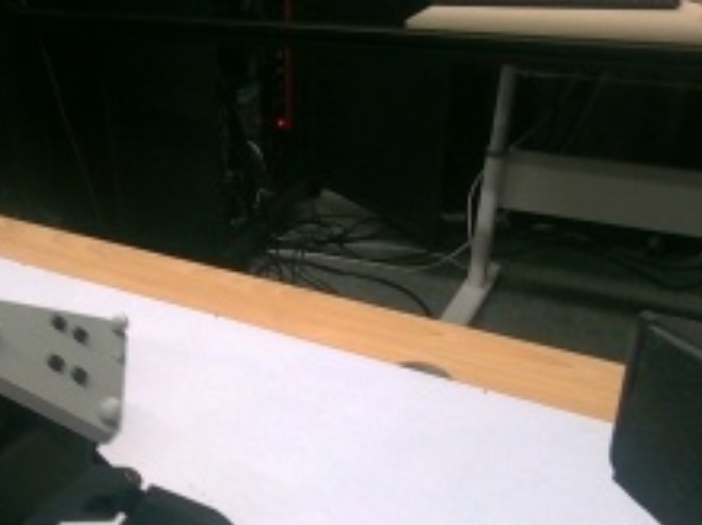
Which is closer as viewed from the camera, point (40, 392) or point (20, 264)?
point (40, 392)

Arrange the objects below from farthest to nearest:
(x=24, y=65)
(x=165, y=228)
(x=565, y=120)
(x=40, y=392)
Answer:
(x=565, y=120), (x=165, y=228), (x=24, y=65), (x=40, y=392)

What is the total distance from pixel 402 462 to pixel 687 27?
106.5 centimetres

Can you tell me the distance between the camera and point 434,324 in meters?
0.565

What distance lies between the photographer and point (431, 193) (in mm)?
1957

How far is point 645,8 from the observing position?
4.489 feet

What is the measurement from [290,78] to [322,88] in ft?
0.378

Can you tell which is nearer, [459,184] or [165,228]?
[165,228]

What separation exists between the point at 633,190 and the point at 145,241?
45.62 inches

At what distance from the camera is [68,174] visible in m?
1.572

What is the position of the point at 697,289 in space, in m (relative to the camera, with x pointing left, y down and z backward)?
(-0.910, 0.077, -2.057)

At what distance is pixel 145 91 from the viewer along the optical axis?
158.0cm

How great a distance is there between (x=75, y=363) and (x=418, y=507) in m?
0.244

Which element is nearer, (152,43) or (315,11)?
(152,43)

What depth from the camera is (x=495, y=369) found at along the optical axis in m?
0.517

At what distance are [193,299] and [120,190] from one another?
1.184 meters

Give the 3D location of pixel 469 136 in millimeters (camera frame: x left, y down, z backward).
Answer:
(-314, -348, -2032)

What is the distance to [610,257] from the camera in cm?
221.8

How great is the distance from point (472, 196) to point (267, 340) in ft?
4.891

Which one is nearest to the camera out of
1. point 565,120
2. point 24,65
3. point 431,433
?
point 431,433

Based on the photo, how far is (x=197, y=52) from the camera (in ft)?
5.187

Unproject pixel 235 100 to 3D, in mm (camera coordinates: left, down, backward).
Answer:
(337, -467, -2007)

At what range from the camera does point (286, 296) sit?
1.946 ft
